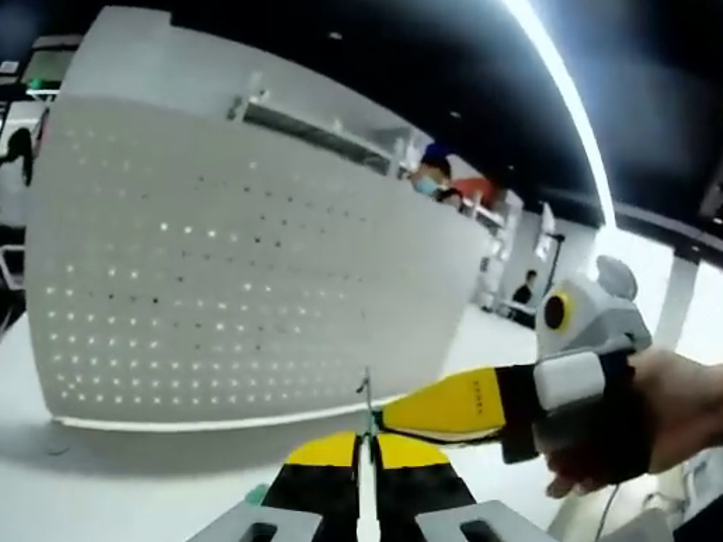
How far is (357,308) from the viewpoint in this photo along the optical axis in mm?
418

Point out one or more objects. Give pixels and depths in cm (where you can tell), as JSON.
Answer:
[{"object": "white table", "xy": [90, 539]}, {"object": "thin metal hook wire", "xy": [368, 402]}, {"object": "perforated mounting plate", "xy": [229, 288], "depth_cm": 30.2}]

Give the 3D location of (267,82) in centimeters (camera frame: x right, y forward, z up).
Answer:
(-89.4, 236.6, 183.7)

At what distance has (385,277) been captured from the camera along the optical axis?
43.4 centimetres

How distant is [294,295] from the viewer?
13.93 inches

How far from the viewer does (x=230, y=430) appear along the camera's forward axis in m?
0.337

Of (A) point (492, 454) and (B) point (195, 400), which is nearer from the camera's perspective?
(B) point (195, 400)

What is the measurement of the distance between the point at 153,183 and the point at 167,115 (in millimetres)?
68

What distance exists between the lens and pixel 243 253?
0.303m

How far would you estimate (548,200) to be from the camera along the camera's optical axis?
438.8 centimetres

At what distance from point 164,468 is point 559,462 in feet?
1.209

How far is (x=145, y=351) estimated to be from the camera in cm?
25.6

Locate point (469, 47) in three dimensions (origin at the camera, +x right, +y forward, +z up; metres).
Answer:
(0.901, 1.883, 1.918)

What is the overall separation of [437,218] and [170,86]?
274.1 centimetres

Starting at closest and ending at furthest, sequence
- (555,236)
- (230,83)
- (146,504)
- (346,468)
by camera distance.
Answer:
(346,468) < (146,504) < (555,236) < (230,83)

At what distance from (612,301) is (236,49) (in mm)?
3175

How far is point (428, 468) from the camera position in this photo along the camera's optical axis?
7.4 cm
